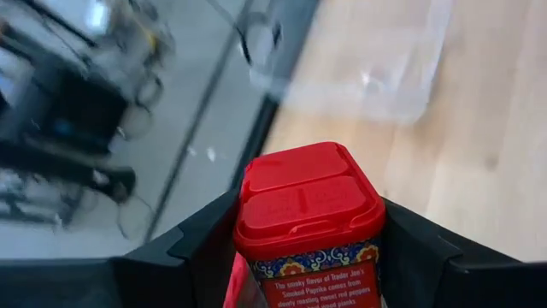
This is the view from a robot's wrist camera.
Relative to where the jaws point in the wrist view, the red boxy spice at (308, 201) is 1.3 cm up.
